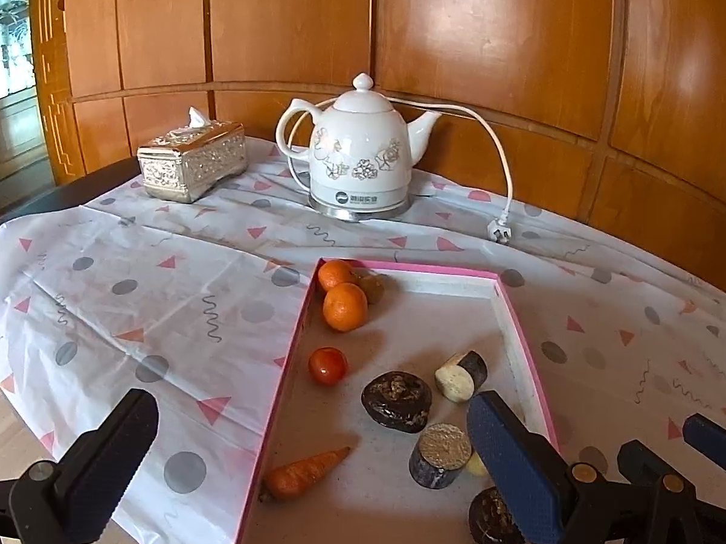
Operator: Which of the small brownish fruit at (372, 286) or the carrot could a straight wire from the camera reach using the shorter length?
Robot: The carrot.
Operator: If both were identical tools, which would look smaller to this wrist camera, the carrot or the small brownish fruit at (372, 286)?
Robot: The small brownish fruit.
